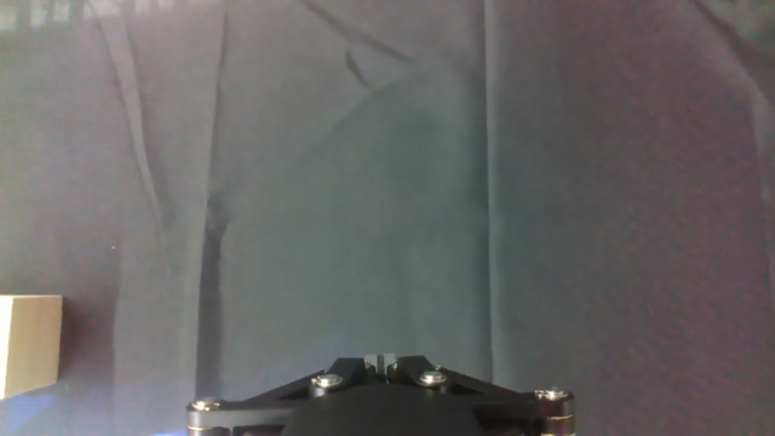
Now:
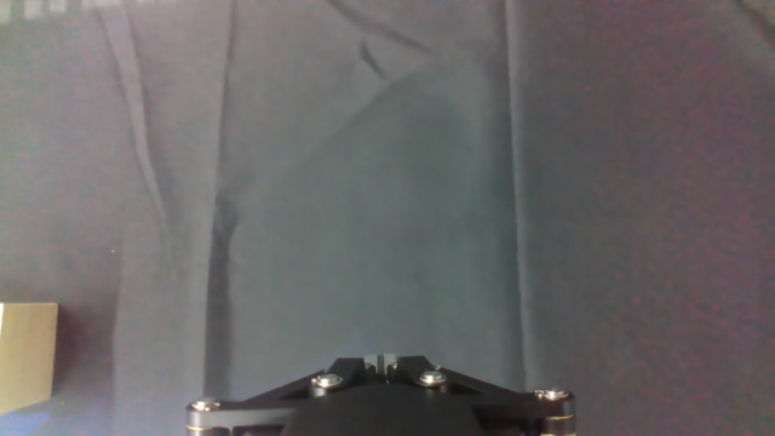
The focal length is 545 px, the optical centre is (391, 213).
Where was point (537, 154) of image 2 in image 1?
[510, 160]
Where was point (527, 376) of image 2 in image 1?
[496, 369]
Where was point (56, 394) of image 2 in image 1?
[61, 378]
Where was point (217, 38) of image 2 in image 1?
[210, 47]
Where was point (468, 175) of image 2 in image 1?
[444, 179]
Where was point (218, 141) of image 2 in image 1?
[210, 145]
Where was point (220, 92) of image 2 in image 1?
[213, 99]
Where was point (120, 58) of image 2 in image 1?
[119, 66]
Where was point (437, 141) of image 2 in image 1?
[416, 146]
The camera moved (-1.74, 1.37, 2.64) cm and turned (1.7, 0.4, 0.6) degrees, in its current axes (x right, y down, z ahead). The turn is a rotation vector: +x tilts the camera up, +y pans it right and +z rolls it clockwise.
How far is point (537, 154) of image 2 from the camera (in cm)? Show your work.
Same point in image 1: (510, 160)
Lens distortion: small
Corrected for the turn = (510, 160) rotated by (-1.7, -0.4, -0.6) degrees = (505, 175)
Shift in x = 505 - 537 = -32 px
Pixels from centre = 505 - 391 = 114 px
Depth = (focal length * move right - pixels from centre * move ahead) / shift = (545 * (-1.74) - 114 * 2.64) / (-32) = (-948.3 - 300.96) / (-32) = -1249.26 / (-32) = 39.0 cm
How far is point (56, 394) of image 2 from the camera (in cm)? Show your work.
Same point in image 1: (61, 378)
Lens distortion: small
Corrected for the turn = (61, 378) rotated by (-1.7, -0.4, -0.6) degrees = (54, 400)
Shift in y = 400 - 394 = 6 px, too small to triangulate
Depth ~ 35.1 cm
